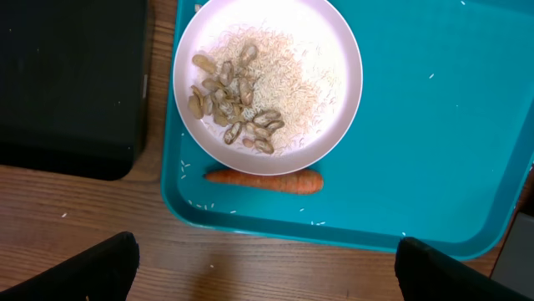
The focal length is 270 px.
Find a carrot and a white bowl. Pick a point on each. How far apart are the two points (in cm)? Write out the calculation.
Carrot: pixel (303, 182), depth ≈ 28.9 cm
White bowl: pixel (304, 17), depth ≈ 26.7 cm
Offset across the image ≈ 16.6 cm
Depth offset = 28.9 − 26.7 = 2.2 cm
Straight-line distance = √(offset across the image² + depth offset²) = √(16.6² + 2.2²) = 16.7 cm
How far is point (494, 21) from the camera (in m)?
0.283
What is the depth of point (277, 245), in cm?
33.5
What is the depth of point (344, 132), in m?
0.284
